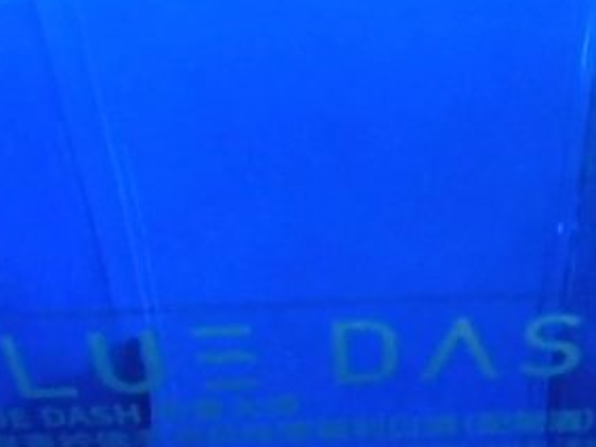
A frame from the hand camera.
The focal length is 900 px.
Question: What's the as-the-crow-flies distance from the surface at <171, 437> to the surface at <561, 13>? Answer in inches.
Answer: I get 1.7 inches.

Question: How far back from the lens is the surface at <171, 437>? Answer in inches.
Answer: Approximately 2.8 inches.

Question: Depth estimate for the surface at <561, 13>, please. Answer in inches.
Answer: Looks like 2.0 inches.

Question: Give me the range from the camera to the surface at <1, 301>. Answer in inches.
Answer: Somewhere near 2.6 inches.

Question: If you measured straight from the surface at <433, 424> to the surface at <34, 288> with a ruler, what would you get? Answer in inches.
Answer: 1.2 inches or so.

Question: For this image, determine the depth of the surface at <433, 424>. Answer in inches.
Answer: The surface at <433, 424> sits about 2.8 inches away.

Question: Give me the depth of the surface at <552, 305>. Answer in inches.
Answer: Roughly 2.5 inches.

